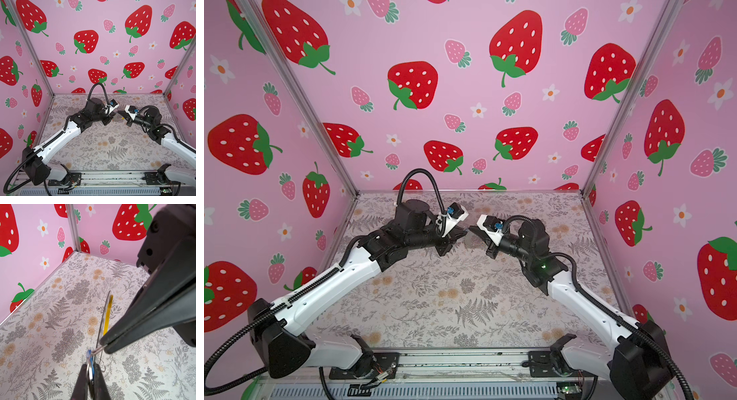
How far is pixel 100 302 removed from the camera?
489 millimetres

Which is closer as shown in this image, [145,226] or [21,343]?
[21,343]

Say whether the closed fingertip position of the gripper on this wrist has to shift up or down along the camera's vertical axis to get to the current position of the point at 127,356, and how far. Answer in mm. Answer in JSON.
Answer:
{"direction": "down", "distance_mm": 113}

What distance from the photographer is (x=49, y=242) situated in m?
0.58

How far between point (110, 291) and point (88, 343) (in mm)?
243

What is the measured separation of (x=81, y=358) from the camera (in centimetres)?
35.7

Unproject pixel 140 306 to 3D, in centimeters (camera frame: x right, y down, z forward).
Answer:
(2.6, 0.3, 6.9)

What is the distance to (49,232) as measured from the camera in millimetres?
563

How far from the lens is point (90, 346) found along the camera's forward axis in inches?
14.96

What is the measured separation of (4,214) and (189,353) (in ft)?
2.51

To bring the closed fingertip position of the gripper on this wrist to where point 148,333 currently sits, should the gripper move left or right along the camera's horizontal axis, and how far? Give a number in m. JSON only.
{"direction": "right", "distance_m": 0.037}

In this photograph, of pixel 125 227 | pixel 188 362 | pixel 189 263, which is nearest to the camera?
pixel 189 263

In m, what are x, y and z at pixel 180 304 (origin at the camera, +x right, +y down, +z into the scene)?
(0.046, 0.002, 0.065)

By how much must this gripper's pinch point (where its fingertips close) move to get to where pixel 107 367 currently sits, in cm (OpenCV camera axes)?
(3.7, 14.1, 25.1)

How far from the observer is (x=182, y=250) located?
0.07 meters

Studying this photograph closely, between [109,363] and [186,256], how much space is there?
0.35 m

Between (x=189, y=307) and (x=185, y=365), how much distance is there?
39.4cm

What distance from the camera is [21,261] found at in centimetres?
47.6

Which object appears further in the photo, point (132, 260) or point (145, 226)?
point (132, 260)

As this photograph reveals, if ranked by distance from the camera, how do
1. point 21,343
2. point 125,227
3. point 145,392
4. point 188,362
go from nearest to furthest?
point 145,392 < point 188,362 < point 21,343 < point 125,227

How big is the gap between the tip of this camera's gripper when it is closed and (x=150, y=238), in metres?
0.12

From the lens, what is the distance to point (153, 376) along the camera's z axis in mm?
326

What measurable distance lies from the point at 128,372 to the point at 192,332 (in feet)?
0.95

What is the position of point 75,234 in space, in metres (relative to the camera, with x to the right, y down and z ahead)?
(-0.149, -0.398, 0.710)

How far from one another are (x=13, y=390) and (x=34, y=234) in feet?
1.88

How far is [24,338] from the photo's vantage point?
40.2 cm

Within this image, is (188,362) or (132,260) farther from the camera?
(132,260)
